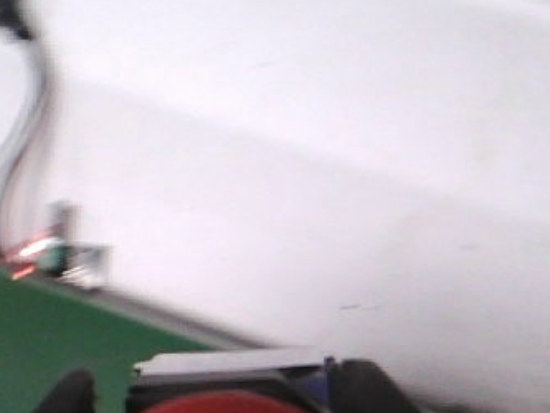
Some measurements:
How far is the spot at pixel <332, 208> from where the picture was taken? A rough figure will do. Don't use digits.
Thirty centimetres.
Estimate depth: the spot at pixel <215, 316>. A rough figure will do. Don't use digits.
Thirty centimetres.
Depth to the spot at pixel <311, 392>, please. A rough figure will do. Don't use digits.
Fifteen centimetres.
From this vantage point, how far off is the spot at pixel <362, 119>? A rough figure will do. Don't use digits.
Thirty-one centimetres.
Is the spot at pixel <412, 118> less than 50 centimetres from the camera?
Yep.
